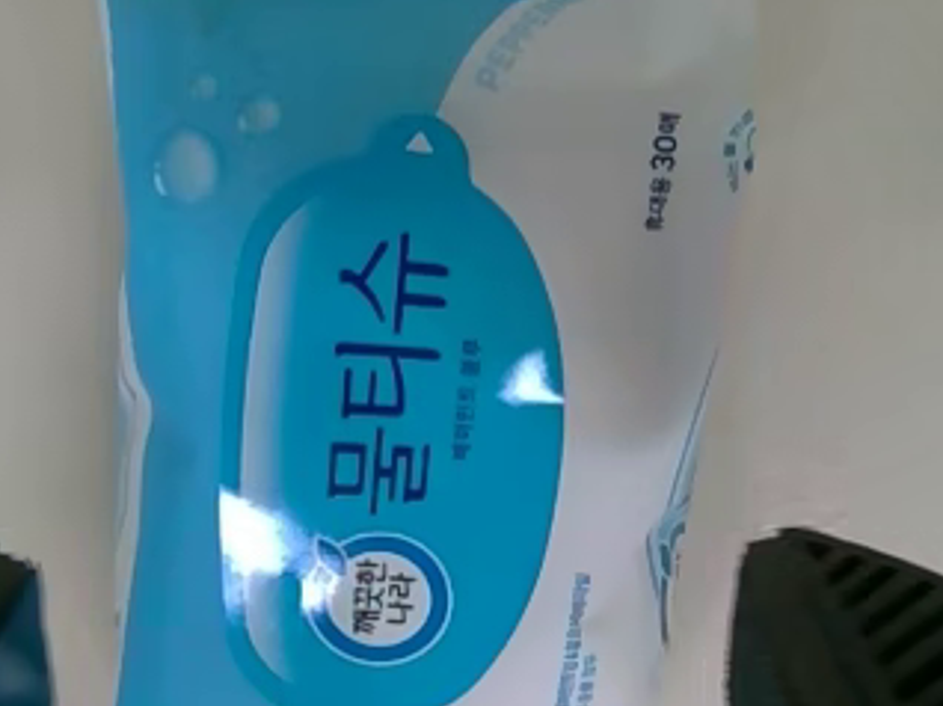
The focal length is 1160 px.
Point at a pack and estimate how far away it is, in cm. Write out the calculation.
Pixel: (618, 455)
Opposite edges: (126, 308), (721, 329)
Size in the image = sqrt((721 - 126)^2 + (329 - 308)^2) = 595 px
True size ≈ 7.7 cm
Depth = focal length * true size / size in the image = 1160 * 7.7 / 595 = 15.0 cm
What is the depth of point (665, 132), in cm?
13.8
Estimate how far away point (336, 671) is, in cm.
15.5
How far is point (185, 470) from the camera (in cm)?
15.0
